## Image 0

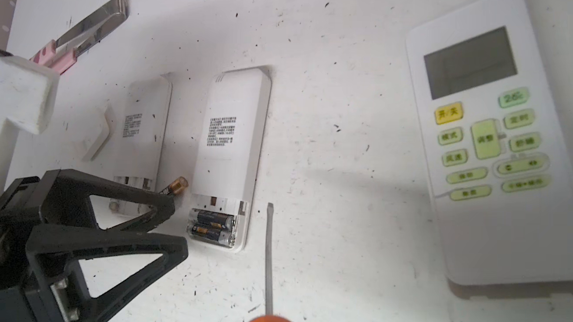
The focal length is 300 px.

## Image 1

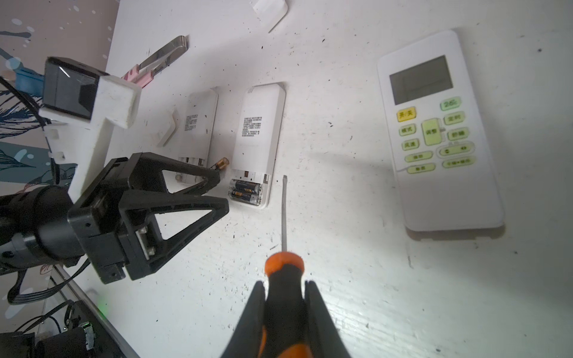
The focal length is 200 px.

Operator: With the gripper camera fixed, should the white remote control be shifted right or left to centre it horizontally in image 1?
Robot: left
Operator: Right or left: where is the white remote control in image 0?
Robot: right
